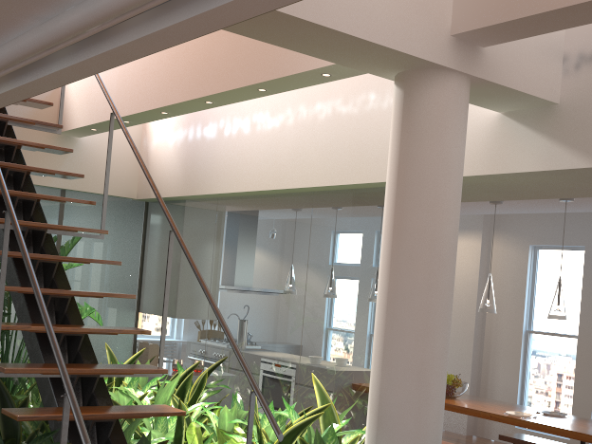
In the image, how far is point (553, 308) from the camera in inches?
264

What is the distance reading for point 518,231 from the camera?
9.91 meters

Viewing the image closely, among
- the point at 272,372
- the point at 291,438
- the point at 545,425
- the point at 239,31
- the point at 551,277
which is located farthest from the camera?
the point at 551,277

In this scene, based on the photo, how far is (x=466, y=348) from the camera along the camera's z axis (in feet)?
33.3

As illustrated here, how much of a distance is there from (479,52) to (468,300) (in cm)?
695

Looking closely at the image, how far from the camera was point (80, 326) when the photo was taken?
4.00m

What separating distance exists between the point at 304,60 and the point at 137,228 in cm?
357

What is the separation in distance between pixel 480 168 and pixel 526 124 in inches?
12.9

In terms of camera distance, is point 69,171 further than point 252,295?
Yes

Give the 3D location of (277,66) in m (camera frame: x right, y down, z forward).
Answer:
(-0.10, -0.81, 4.48)

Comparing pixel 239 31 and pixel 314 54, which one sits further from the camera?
pixel 314 54

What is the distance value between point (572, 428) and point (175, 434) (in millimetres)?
3551

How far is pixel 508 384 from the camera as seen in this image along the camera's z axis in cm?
974

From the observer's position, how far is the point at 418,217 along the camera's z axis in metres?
3.49

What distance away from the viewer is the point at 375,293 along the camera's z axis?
501 centimetres

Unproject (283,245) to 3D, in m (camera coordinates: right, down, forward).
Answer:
(-0.09, 0.16, 5.81)

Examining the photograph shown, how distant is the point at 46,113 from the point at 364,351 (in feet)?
11.4

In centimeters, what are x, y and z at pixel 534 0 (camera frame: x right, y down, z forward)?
(89, -82, 318)

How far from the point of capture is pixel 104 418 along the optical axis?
11.7ft

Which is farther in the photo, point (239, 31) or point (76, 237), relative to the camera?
point (76, 237)

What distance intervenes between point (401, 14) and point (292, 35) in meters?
0.45

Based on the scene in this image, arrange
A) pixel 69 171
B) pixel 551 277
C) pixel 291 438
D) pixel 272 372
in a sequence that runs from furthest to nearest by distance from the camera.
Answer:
pixel 551 277, pixel 69 171, pixel 272 372, pixel 291 438

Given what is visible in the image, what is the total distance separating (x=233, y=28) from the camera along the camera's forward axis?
3229 millimetres
